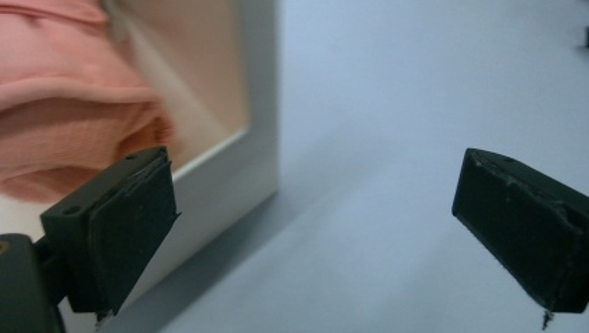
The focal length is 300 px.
How far is the glove located at (68, 104) from where the picture was taken?

0.123 meters

Need the farther of the spot at (107, 292) and the spot at (453, 219) from the camera.

the spot at (453, 219)

Range to the spot at (527, 157)?

0.223 meters

Estimate the distance between the camera and the spot at (216, 196).

0.147 meters

The spot at (388, 174) and the spot at (341, 275): which one is nearer to the camera?

the spot at (341, 275)

Give the 3D distance separating the glove located at (68, 104) and the spot at (341, 275).

0.162 meters

